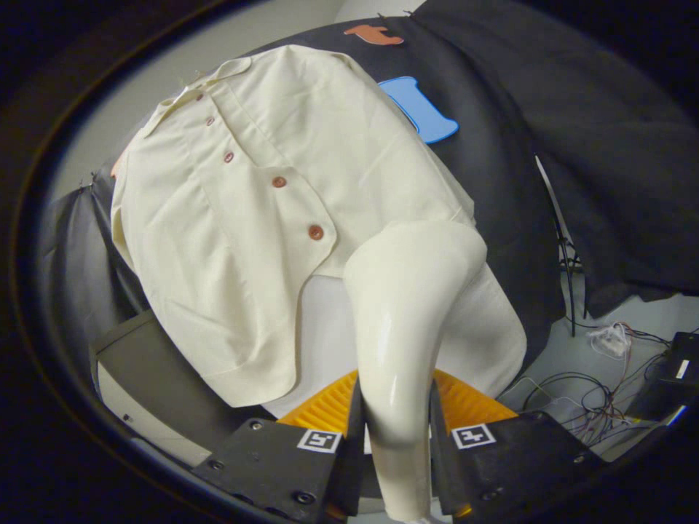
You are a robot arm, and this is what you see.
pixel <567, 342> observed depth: 71.4 cm.
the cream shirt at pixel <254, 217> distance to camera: 21.6 cm.
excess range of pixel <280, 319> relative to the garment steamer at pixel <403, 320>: 11.0 cm.
